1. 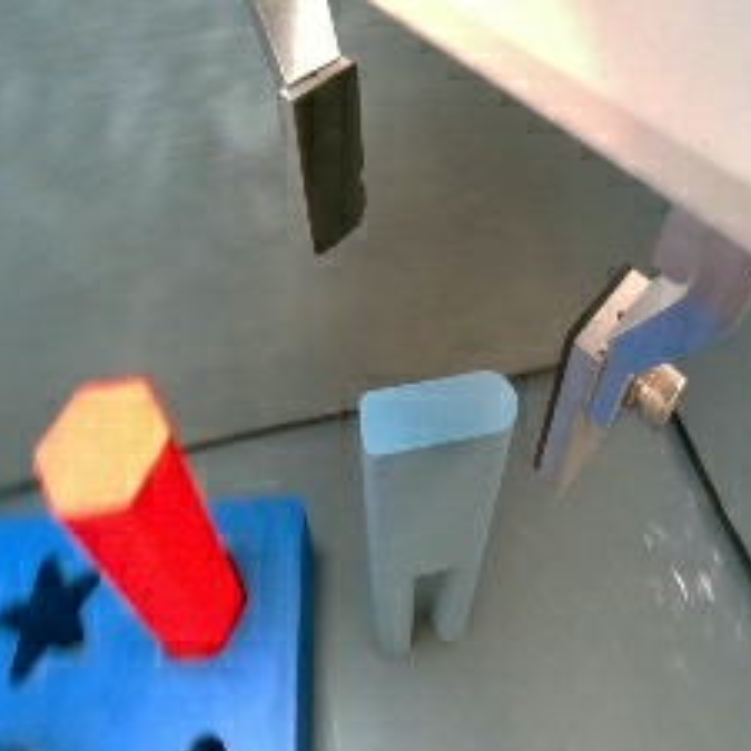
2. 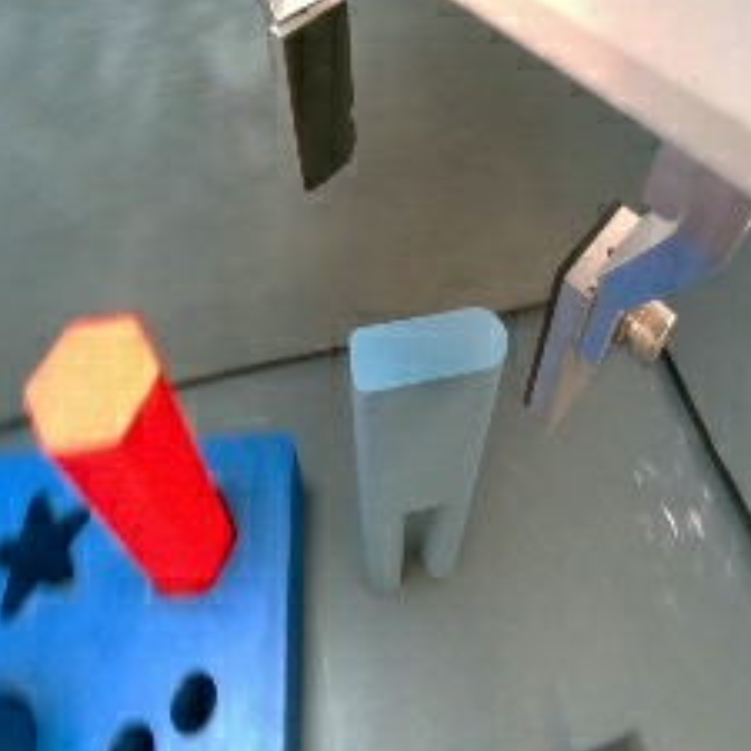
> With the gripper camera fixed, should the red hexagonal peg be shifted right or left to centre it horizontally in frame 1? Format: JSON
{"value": "right"}
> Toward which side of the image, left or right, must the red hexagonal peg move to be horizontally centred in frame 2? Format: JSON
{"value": "right"}
